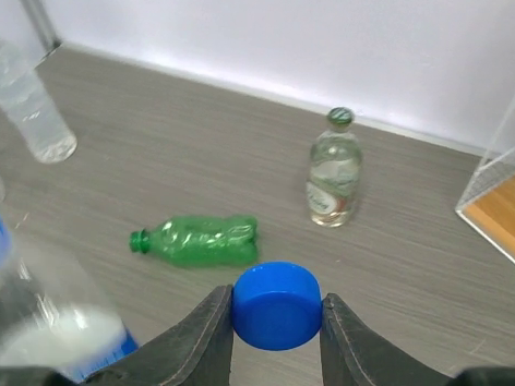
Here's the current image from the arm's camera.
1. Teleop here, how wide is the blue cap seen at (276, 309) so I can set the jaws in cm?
It's about 2.8 centimetres across.
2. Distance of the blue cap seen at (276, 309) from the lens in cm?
Somewhere near 13.1 centimetres.
